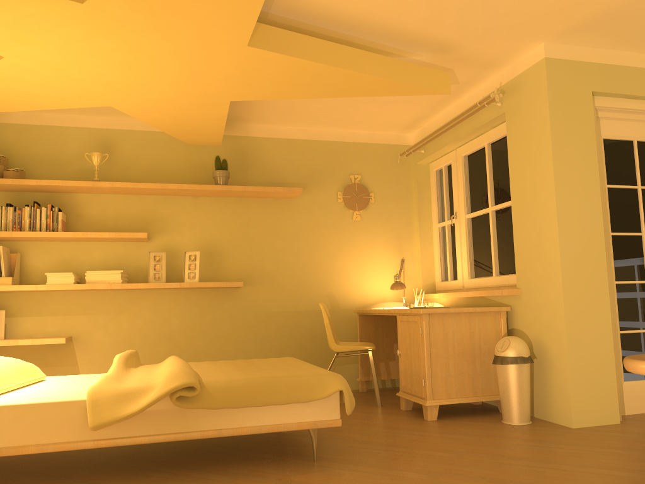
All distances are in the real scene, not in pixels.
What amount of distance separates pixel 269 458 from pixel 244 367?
22.1 inches

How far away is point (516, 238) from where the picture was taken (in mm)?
3853

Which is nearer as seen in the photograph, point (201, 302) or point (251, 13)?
point (251, 13)

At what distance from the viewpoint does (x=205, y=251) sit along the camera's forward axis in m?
4.83

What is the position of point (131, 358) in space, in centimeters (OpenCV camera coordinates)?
(-114, 69, 334)

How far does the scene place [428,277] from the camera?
530 cm

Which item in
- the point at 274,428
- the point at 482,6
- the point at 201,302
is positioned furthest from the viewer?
the point at 201,302

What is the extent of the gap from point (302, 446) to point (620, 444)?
1677mm

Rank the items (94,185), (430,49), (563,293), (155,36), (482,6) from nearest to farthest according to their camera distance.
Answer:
(155,36)
(482,6)
(563,293)
(430,49)
(94,185)

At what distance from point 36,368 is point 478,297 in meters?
3.06

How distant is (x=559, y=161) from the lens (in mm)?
3504

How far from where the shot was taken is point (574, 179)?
139 inches

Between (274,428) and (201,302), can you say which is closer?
(274,428)

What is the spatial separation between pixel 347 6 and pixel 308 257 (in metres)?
2.46

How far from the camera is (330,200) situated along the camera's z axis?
5184 mm

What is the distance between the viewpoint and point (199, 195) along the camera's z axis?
4.83 meters

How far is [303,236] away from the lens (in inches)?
200

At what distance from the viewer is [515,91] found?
387 centimetres

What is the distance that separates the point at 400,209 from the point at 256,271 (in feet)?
4.98

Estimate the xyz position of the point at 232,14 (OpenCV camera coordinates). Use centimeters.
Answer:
(-43, -108, 267)

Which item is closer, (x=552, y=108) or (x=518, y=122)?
(x=552, y=108)

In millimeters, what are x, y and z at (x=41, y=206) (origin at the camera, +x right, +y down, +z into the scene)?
(-2270, -288, 4520)

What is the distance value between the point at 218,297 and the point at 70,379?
1.73 metres
